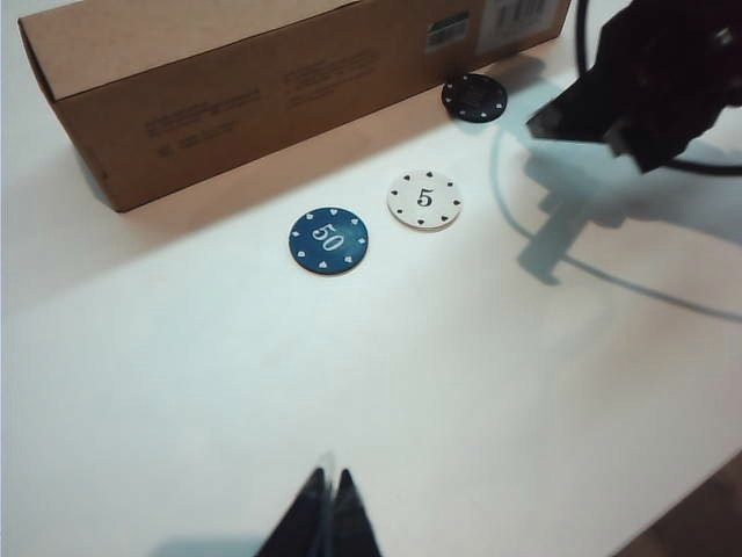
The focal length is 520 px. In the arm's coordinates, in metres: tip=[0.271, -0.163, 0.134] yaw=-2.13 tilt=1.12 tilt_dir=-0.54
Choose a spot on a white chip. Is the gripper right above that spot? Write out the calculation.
White chip: pixel (423, 197)
Going straight down, the gripper lands: below the picture
Gap right in the picture ≈ 0.026 m
Gap up in the picture ≈ 0.166 m
Picture right, in the arm's axes = (cos(yaw), sin(yaw)) = (cos(-2.13), sin(-2.13)) = (-0.531, -0.848)
Picture up, in the arm's axes = (-sin(yaw), cos(yaw)) = (0.848, -0.531)
Move = gap right × picture right + gap up × picture up = 0.026 × (-0.531, -0.848) + 0.166 × (0.848, -0.531) = (0.127, -0.110) m
Goal = tip + move = (0.271, -0.163) + (0.127, -0.110) = (0.398, -0.273) m
Length of the move = √(0.127² + (-0.110)²) = 0.168 m
Lined up (within 0.02 m)? 0.168 ≥ 0.02, so no
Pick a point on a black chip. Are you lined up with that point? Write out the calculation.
Black chip: pixel (472, 98)
Going straight down, the gripper lands: below the picture
Gap right in the picture ≈ 0.057 m
Gap up in the picture ≈ 0.243 m
Picture right, in the arm's axes = (cos(yaw), sin(yaw)) = (cos(-2.13), sin(-2.13)) = (-0.531, -0.848)
Picture up, in the arm's axes = (-sin(yaw), cos(yaw)) = (0.848, -0.531)
Move = gap right × picture right + gap up × picture up = 0.057 × (-0.531, -0.848) + 0.243 × (0.848, -0.531) = (0.176, -0.177) m
Goal = tip + move = (0.271, -0.163) + (0.176, -0.177) = (0.447, -0.340) m
Length of the move = √(0.176² + (-0.177)²) = 0.250 m
Lined up (within 0.02 m)? 0.250 ≥ 0.02, so no
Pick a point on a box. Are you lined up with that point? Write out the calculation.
Box: pixel (171, 93)
Going straight down, the gripper lands: below the picture
Gap right in the picture ≈ -0.084 m
Gap up in the picture ≈ 0.170 m
Picture right, in the arm's axes = (cos(yaw), sin(yaw)) = (cos(-2.13), sin(-2.13)) = (-0.531, -0.848)
Picture up, in the arm's axes = (-sin(yaw), cos(yaw)) = (0.848, -0.531)
Move = gap right × picture right + gap up × picture up = -0.084 × (-0.531, -0.848) + 0.170 × (0.848, -0.531) = (0.189, -0.019) m
Goal = tip + move = (0.271, -0.163) + (0.189, -0.019) = (0.460, -0.182) m
Length of the move = √(0.189² + (-0.019)²) = 0.190 m
Lined up (within 0.02 m)? 0.190 ≥ 0.02, so no
